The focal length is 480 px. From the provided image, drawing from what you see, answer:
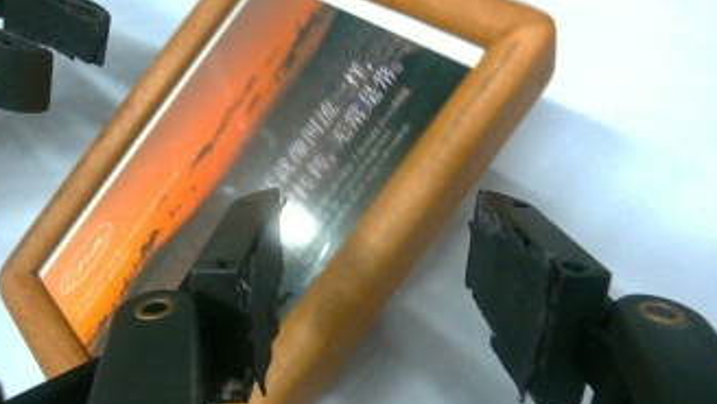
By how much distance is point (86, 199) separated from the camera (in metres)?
0.166

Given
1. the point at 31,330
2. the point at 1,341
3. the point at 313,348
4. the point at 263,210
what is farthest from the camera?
the point at 1,341

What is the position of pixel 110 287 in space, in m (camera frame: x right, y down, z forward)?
(-0.082, 0.028, 0.151)

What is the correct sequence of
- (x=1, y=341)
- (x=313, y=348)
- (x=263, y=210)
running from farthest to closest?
(x=1, y=341)
(x=313, y=348)
(x=263, y=210)

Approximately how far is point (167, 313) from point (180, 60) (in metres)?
0.126

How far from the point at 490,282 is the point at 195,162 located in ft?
0.343

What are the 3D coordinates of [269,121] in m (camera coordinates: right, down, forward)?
(-0.028, -0.025, 0.148)

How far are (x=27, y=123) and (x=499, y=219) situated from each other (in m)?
0.263

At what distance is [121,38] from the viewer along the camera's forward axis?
0.265 m

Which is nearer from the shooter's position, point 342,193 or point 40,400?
point 40,400

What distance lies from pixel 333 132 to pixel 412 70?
0.092 feet

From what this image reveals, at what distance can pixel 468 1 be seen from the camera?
132 mm

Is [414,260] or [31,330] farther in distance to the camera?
[31,330]

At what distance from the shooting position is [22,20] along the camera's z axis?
183mm

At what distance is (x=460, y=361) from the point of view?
0.143m

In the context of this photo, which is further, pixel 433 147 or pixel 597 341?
pixel 433 147

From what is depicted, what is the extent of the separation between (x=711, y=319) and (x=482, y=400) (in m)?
0.067

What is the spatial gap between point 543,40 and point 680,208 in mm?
76

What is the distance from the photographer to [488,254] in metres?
0.094

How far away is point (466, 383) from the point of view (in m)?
0.140

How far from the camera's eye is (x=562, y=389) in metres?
0.074

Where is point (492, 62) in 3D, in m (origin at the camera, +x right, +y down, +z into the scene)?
(0.034, -0.036, 0.124)

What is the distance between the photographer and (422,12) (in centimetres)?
13.8
